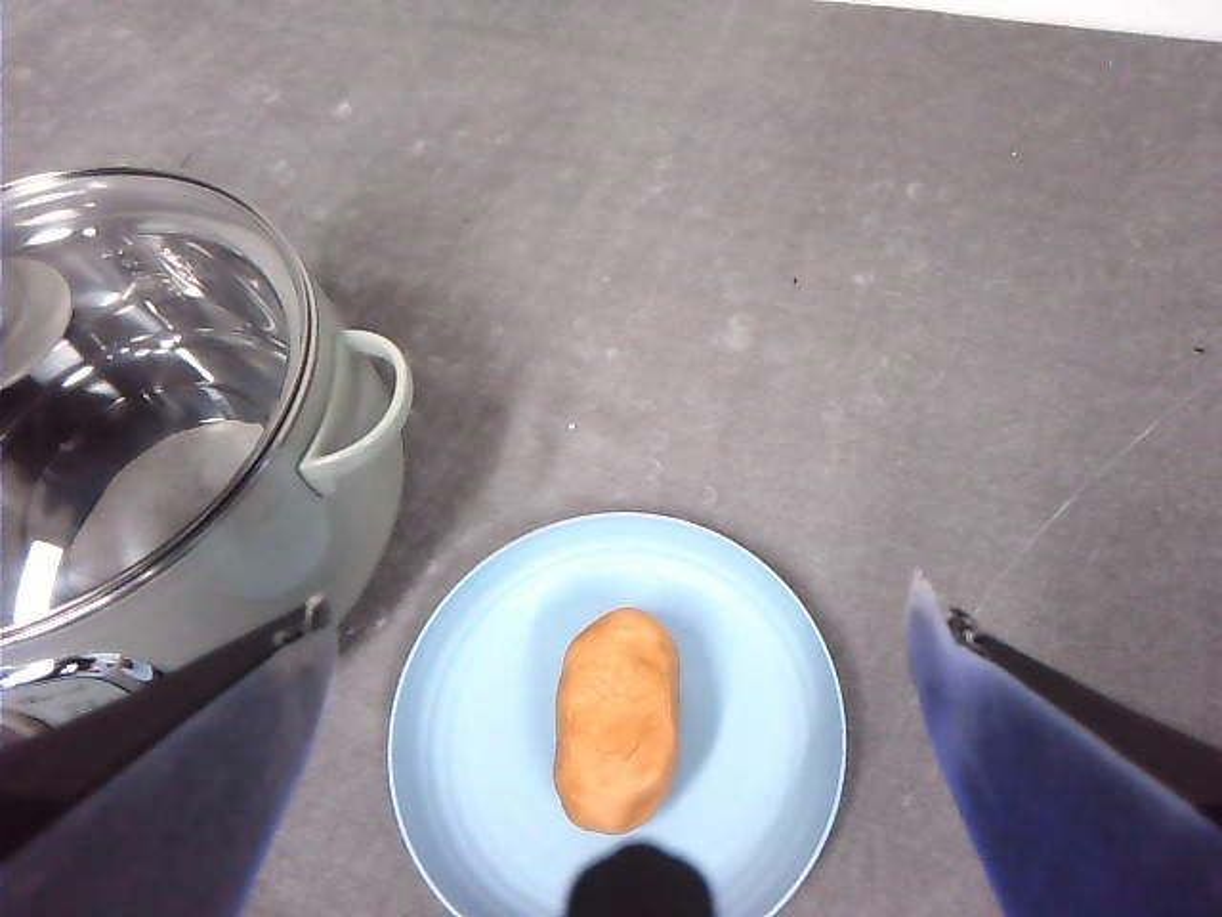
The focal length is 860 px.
What is the real-world size of the potato at its longest? No need to be exact. Spell it out.
nine centimetres
how wide would u say the potato is
No need to be exact. Spell it out.
five centimetres
Between the lid and the potato, which is further from where the shot was taken?
the lid
Along the viewing direction, how far away is the plate seen at (749, 810)? No need to be exact. Spell it out.
thirty-seven centimetres
